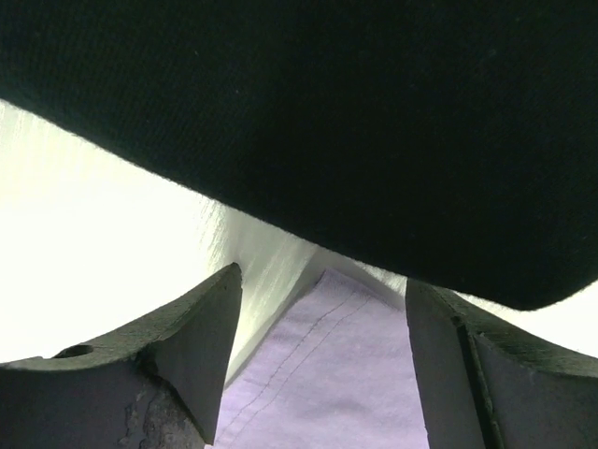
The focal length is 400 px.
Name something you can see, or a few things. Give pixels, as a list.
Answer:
- folded black t-shirt [344, 122]

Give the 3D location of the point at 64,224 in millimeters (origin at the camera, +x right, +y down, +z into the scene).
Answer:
(-82, 0, 147)

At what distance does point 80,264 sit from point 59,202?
24 millimetres

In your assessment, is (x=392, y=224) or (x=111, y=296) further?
(x=111, y=296)

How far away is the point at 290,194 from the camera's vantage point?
6.9 cm

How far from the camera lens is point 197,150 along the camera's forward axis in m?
0.07

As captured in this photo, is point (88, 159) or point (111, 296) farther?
point (111, 296)

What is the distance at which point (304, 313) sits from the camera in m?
0.16

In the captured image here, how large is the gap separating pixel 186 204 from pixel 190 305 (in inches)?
1.91

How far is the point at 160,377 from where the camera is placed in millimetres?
77

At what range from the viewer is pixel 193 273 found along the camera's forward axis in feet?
0.50

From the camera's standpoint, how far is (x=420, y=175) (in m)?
0.07

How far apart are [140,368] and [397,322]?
113 mm

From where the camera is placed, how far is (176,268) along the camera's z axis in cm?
15.2

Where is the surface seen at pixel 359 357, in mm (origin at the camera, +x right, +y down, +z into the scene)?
(25, 56, 166)

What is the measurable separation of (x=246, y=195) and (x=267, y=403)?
0.14m

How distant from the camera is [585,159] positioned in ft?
0.20

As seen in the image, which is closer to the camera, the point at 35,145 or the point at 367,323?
the point at 35,145
